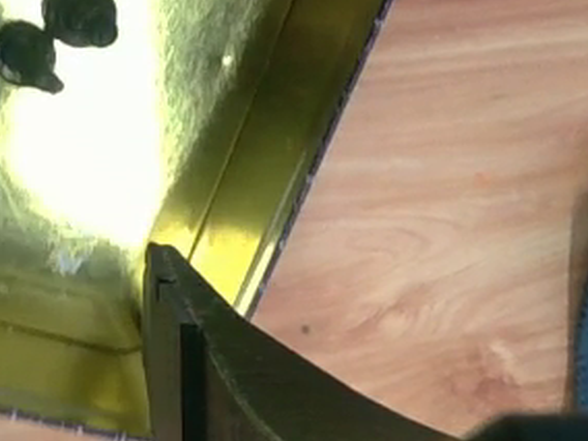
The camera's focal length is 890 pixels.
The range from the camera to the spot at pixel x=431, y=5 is 277 mm.
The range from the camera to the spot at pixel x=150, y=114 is 253 mm.
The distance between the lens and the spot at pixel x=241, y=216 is 250 mm.
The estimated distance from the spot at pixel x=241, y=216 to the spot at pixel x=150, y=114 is 39 mm.
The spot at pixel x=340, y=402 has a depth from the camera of 87 mm.
